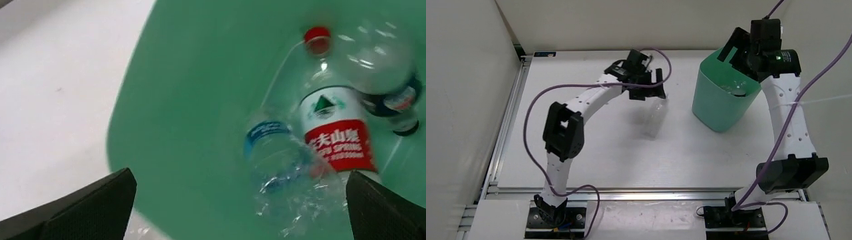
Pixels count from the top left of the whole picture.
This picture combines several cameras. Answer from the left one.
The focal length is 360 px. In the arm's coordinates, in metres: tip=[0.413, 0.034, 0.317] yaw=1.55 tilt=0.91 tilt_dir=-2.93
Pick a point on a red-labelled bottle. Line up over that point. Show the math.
Red-labelled bottle: pixel (332, 136)
Where the gripper would land: (294, 157)
Gap right in the image ≈ 0.025 m
Gap up in the image ≈ 0.016 m
Image right, in the arm's axes = (cos(yaw), sin(yaw)) = (cos(1.55), sin(1.55)) = (0.021, 1.000)
Image up, in the arm's axes = (-sin(yaw), cos(yaw)) = (-1.000, 0.021)
Move = gap right × image right + gap up × image up = 0.025 × (0.021, 1.000) + 0.016 × (-1.000, 0.021) = (-0.015, 0.025) m
Goal = tip + move = (0.413, 0.034) + (-0.015, 0.025) = (0.398, 0.059) m
Length of the move = √((-0.015)² + 0.025²) = 0.029 m
Lined up to begin with (within 0.02 m)? 0.029 ≥ 0.02, so no
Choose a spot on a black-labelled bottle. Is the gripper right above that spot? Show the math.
Black-labelled bottle: pixel (389, 90)
Where the gripper would land: (294, 157)
Gap right in the image ≈ 0.073 m
Gap up in the image ≈ 0.056 m
Image right, in the arm's axes = (cos(yaw), sin(yaw)) = (cos(1.55), sin(1.55)) = (0.021, 1.000)
Image up, in the arm's axes = (-sin(yaw), cos(yaw)) = (-1.000, 0.021)
Move = gap right × image right + gap up × image up = 0.073 × (0.021, 1.000) + 0.056 × (-1.000, 0.021) = (-0.054, 0.074) m
Goal = tip + move = (0.413, 0.034) + (-0.054, 0.074) = (0.359, 0.108) m
Length of the move = √((-0.054)² + 0.074²) = 0.092 m
Lined up (within 0.02 m)? 0.092 ≥ 0.02, so no
